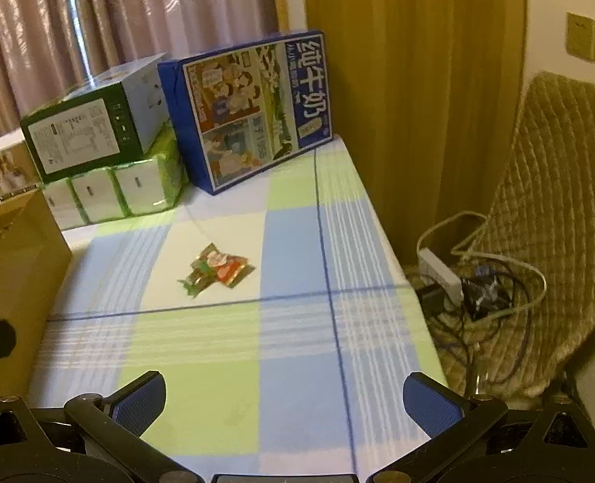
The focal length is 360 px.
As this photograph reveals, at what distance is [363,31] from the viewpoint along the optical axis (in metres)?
0.629

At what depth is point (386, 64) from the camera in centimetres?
67.1

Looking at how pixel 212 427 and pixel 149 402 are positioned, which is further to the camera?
pixel 212 427

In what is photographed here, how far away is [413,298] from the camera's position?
376 mm

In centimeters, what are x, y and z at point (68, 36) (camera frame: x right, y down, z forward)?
(-93.9, -90.8, 113.9)

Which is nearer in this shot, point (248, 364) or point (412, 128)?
point (248, 364)

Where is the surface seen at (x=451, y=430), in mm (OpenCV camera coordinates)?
(35, 40, 68)

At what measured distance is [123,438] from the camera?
0.062 metres

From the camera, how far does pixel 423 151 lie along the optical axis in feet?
2.624

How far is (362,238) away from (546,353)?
48.7cm

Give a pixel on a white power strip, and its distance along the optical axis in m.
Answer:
(441, 270), 0.753 m

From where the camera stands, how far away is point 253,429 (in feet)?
0.894

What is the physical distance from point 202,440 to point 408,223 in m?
0.772

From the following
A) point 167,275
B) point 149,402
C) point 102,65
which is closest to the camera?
point 149,402

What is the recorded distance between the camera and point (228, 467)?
245mm

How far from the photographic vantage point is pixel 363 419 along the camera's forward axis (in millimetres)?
271

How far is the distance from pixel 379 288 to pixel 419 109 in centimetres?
51.9

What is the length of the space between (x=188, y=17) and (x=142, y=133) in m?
1.031
